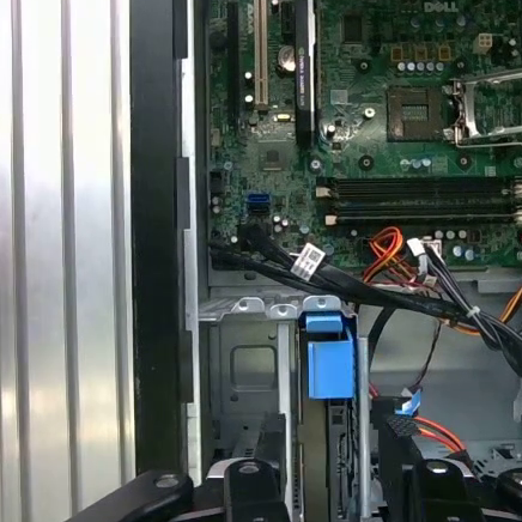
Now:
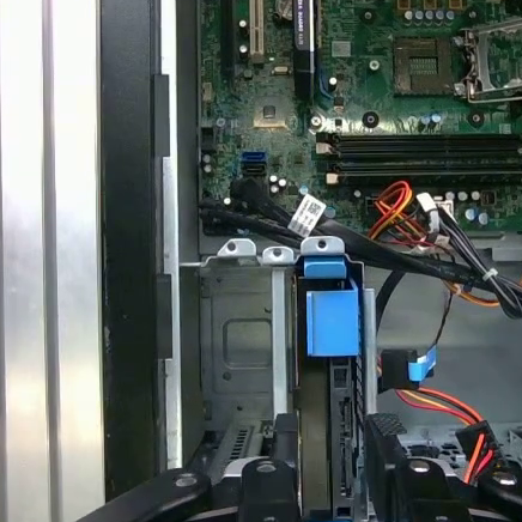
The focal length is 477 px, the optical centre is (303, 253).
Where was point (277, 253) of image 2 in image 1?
[282, 309]
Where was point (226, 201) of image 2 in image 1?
[233, 240]
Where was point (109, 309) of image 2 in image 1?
[139, 362]
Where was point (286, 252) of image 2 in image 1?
[290, 308]
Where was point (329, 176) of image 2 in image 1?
[328, 218]
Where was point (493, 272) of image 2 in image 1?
[476, 310]
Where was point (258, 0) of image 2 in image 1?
[262, 53]
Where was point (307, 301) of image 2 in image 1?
[308, 350]
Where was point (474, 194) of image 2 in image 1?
[461, 233]
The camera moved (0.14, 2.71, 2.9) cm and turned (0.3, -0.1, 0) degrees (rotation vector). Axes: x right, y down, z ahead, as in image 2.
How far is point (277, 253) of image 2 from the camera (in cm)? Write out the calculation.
Match in image 1: (282, 309)
Lens distortion: small
Corrected for the turn = (282, 309) rotated by (-0.3, 0.1, 0) degrees = (283, 312)
Shift in y = 312 - 253 = 59 px
Pixels from centre = 312 - 253 = 59 px
Depth = (focal length × move down - pixels from centre × move ahead) / shift = (477 × 2.71 - 59 × 2.9) / 59 = (1292.67 - 171.1) / 59 = 1121.57 / 59 = 19.0 cm
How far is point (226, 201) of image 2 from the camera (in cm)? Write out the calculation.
Match in image 1: (233, 240)
Lens distortion: small
Corrected for the turn = (233, 240) rotated by (-0.3, 0.1, 0) degrees = (234, 243)
Shift in y = 243 - 201 = 42 px
Pixels from centre = 243 - 253 = -10 px
Depth = (focal length × move down - pixels from centre × move ahead) / shift = (477 × 2.71 - (-10) × 2.9) / 42 = (1292.67 - (-29)) / 42 = 1321.67 / 42 = 31.5 cm
